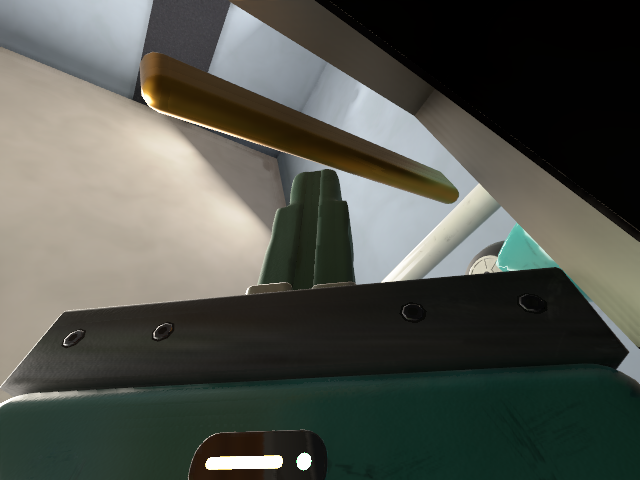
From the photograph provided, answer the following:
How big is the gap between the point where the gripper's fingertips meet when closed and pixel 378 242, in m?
1.81

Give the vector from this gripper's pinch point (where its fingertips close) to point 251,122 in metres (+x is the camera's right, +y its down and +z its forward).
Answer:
(-0.011, 0.003, -0.094)

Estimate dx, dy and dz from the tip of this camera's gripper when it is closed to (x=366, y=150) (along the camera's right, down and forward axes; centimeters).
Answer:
(1.2, 0.2, -7.4)

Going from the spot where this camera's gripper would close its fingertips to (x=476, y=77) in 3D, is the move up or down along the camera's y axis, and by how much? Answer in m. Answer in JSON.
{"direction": "up", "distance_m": 0.027}

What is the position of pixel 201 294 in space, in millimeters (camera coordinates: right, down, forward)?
(-765, 352, 2051)

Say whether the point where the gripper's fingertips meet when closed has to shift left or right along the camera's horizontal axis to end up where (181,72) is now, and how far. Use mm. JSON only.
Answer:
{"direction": "left", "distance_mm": 22}

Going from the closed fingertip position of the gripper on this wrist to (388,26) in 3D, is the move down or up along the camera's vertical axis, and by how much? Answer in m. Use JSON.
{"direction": "up", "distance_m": 0.041}

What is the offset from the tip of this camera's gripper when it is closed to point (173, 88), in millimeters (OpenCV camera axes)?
(-22, 1, -102)

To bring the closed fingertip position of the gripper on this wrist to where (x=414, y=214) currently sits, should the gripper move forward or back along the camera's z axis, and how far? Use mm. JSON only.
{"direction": "forward", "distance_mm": 1571}

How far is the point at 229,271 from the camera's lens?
2309 millimetres

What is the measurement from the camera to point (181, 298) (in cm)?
195.7

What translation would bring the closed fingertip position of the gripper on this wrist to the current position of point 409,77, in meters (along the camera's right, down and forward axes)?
(0.030, -0.030, -0.046)

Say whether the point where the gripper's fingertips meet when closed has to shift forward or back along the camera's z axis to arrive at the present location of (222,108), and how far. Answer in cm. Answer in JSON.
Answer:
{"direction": "back", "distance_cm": 9.8}

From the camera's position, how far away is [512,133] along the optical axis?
0.09 meters

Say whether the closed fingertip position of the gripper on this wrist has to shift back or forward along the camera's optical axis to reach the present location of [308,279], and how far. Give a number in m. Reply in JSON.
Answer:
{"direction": "back", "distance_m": 0.061}

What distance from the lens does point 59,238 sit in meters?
1.82

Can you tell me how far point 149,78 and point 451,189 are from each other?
83mm

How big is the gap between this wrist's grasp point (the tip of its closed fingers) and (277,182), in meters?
3.54
